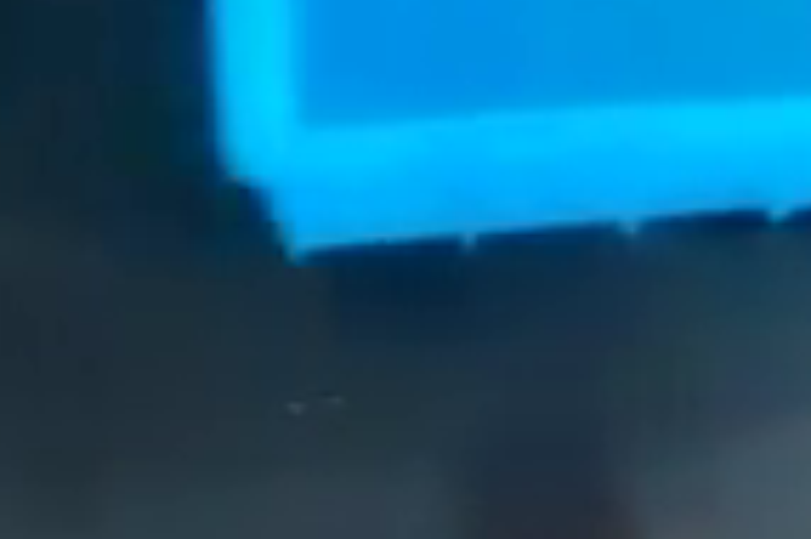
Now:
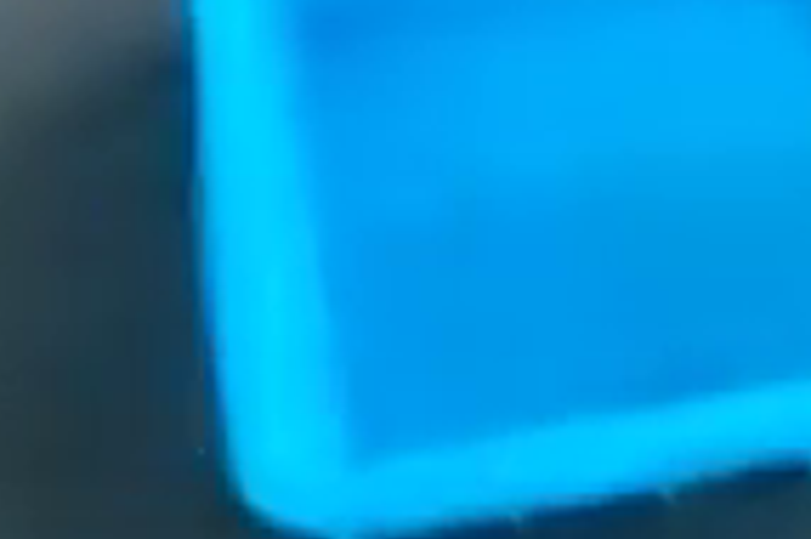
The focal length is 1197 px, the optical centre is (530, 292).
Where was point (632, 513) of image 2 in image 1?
[598, 247]
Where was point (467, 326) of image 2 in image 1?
[444, 44]
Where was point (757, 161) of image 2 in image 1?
out of view
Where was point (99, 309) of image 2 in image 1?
out of view
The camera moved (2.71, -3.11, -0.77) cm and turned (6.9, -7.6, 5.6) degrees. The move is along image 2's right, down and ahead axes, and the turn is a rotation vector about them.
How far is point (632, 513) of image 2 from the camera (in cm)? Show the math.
Match in image 1: (598, 247)
Lens distortion: small
With the camera's turn undone = (598, 247) rotated by (-6.9, 7.6, -5.6) degrees = (762, 377)
Shift in y = 377 - 513 = -136 px
Pixels from centre = 377 - 292 = 85 px
Depth = (focal length * move down - pixels from centre * move ahead) / shift = (1197 * (-3.11) - 85 * (-0.77)) / (-136) = (-3722.67 - (-65.45)) / (-136) = -3657.22 / (-136) = 26.9 cm
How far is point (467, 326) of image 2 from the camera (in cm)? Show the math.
Match in image 1: (444, 44)
Lens distortion: small
With the camera's turn undone = (444, 44) rotated by (-6.9, 7.6, -5.6) degrees = (587, 193)
Shift in y = 193 - 326 = -133 px
Pixels from centre = 193 - 292 = -99 px
Depth = (focal length * move down - pixels from centre * move ahead) / shift = (1197 * (-3.11) - (-99) * (-0.77)) / (-133) = (-3722.67 - 76.23) / (-133) = -3798.9 / (-133) = 28.6 cm
